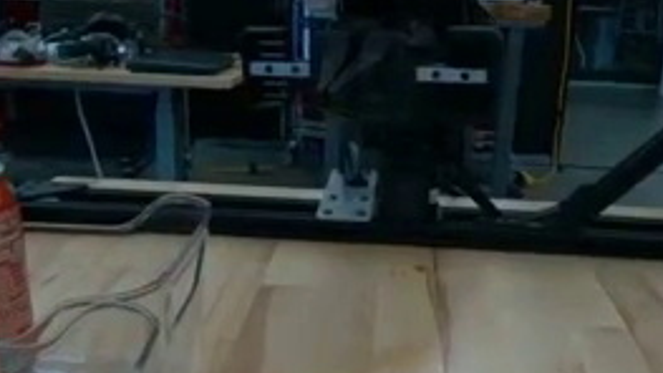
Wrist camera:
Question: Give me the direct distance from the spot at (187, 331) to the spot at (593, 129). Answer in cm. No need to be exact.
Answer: Best guess: 442 centimetres.

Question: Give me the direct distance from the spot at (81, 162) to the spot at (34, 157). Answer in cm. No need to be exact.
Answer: Best guess: 22 centimetres.

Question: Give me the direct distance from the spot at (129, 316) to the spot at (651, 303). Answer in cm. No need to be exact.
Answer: Best guess: 40 centimetres.

